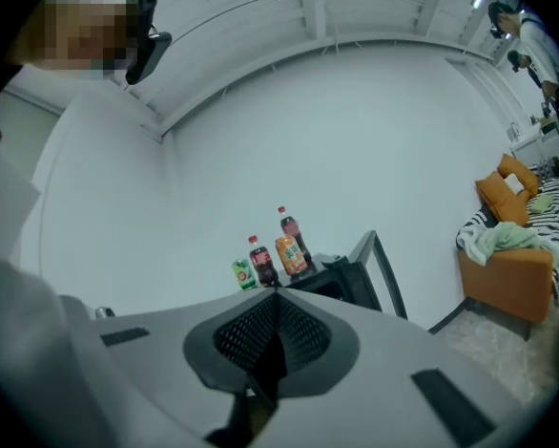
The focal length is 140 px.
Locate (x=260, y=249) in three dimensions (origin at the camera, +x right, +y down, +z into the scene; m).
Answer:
(-0.057, 0.079, 0.430)

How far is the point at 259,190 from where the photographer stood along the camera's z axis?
914 mm

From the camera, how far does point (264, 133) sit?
942mm

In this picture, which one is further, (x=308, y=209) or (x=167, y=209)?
(x=167, y=209)

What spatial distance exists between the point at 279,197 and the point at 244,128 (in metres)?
0.657

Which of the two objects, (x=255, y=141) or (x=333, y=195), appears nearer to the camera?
(x=333, y=195)

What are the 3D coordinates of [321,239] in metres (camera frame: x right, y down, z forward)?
(0.247, 0.089, 0.808)

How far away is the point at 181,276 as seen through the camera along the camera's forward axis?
867 millimetres

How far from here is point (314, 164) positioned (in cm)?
84.5

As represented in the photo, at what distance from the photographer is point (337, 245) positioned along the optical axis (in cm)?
78.6

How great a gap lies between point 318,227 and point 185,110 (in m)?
1.649

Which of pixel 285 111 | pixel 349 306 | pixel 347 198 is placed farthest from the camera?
pixel 285 111

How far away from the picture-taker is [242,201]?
935 mm

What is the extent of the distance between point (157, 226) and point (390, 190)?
1.575m

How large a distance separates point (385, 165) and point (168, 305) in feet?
5.258

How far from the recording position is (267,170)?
913mm

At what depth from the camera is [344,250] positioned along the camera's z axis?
774 millimetres

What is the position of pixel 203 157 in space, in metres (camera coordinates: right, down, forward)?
(-0.638, -0.560, 1.048)

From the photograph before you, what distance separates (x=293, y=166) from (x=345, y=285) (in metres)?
0.779

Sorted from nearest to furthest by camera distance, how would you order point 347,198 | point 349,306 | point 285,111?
1. point 349,306
2. point 347,198
3. point 285,111

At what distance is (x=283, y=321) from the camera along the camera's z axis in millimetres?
96

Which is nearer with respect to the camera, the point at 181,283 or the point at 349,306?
the point at 349,306

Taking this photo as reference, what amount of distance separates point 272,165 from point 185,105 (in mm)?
1150
